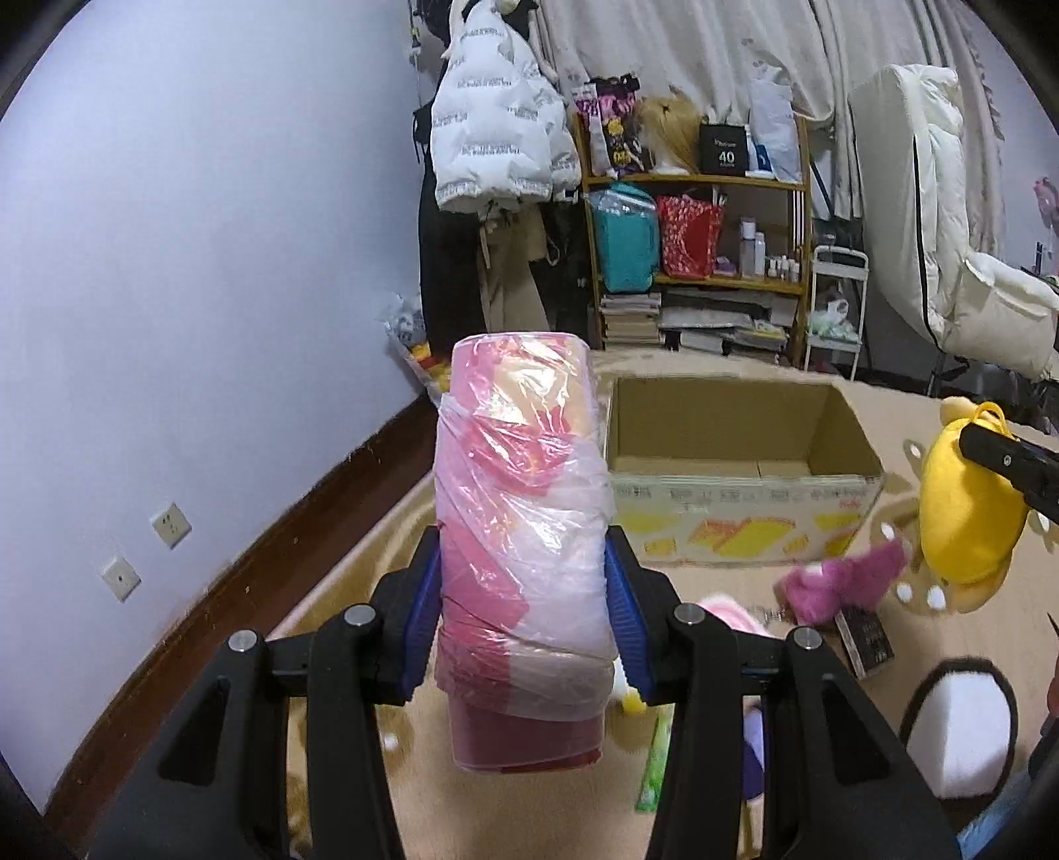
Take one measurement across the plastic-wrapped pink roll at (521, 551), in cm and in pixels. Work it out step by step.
Real span ≈ 4.3 cm
Edge pixels: (442, 552), (603, 551)
Span in the image = √((603 − 442)² + (552 − 551)²) = 161 px
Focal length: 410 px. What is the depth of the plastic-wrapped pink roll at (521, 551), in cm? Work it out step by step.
Distance = focal length × real span ÷ span in the image = 410 × 4.3 ÷ 161 = 11.0 cm
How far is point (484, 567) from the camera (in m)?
0.10
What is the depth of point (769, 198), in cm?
103.9
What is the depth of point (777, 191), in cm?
101.1
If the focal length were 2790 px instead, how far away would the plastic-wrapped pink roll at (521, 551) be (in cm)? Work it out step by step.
Distance = focal length × real span ÷ span in the image = 2790 × 4.3 ÷ 161 = 74.5 cm
